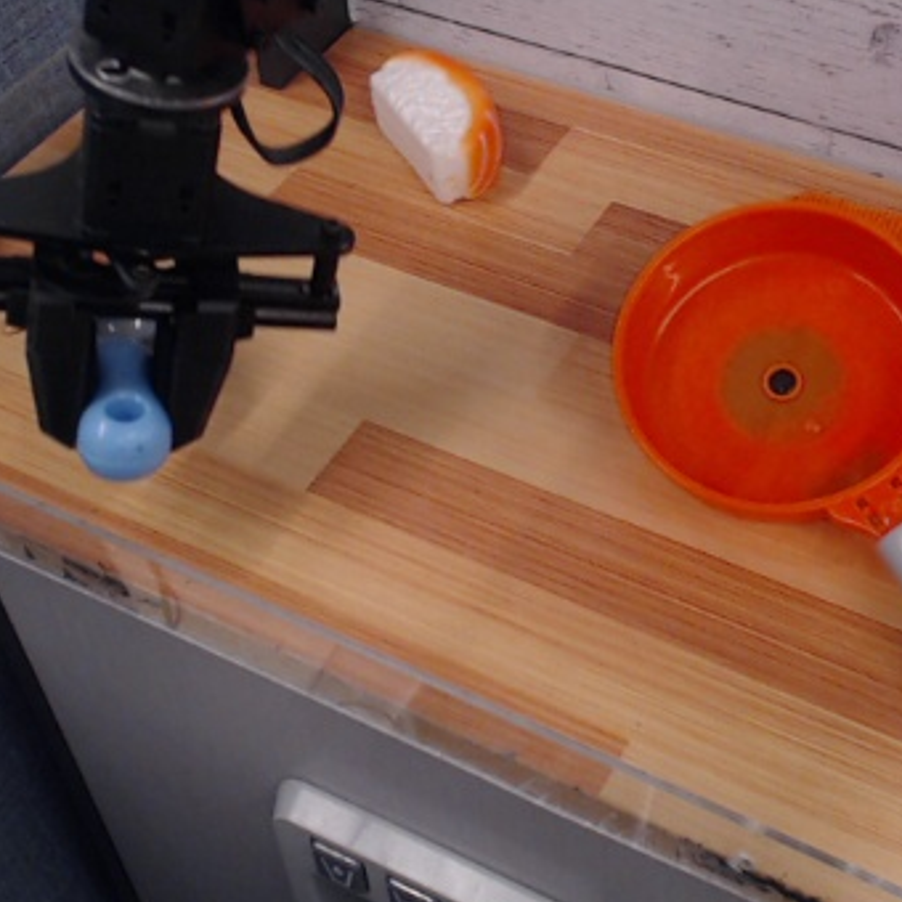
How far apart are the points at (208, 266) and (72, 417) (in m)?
0.054
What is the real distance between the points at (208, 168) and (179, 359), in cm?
6.3
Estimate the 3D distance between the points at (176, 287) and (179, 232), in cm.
2.3
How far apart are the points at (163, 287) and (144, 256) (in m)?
0.020
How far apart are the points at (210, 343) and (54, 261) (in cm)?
4.2
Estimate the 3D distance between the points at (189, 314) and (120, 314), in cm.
2.0
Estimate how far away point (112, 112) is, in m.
0.359
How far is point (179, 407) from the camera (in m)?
0.416
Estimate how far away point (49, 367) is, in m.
0.397
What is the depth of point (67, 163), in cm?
40.0
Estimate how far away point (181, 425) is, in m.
0.421
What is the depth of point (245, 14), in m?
0.347
